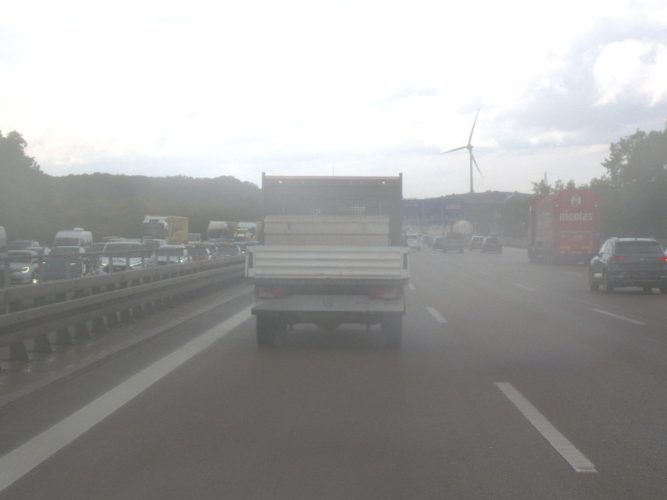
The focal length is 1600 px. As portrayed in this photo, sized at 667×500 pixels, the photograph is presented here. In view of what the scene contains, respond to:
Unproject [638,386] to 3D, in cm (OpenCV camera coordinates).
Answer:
(312, 139, 1628)

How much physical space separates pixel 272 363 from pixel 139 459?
26.9 ft

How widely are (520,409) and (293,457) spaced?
3.63 m

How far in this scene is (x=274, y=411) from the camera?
13.8 m

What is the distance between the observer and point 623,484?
32.9 feet

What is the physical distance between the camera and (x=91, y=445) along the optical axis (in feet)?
38.0

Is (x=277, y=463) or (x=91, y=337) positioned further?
(x=91, y=337)

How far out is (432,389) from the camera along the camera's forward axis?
51.8ft

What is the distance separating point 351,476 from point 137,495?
1.43m

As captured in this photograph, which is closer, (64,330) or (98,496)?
(98,496)

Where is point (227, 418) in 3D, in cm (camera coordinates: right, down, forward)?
(-88, 139, 1332)

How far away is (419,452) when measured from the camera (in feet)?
37.4

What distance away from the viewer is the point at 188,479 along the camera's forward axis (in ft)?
32.7

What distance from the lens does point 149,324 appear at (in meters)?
25.1

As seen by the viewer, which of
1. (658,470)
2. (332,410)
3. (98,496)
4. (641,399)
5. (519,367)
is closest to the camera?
(98,496)

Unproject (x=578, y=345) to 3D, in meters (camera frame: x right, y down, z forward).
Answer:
(3.46, 1.35, 22.48)

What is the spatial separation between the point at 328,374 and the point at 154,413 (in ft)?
14.4

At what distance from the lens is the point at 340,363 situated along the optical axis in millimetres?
18948

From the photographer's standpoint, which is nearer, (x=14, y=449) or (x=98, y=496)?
(x=98, y=496)

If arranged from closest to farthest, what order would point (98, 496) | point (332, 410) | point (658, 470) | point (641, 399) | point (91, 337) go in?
point (98, 496) → point (658, 470) → point (332, 410) → point (641, 399) → point (91, 337)

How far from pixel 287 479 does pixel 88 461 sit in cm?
153

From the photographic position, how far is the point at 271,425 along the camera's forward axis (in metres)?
12.8

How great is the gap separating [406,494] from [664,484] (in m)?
1.61
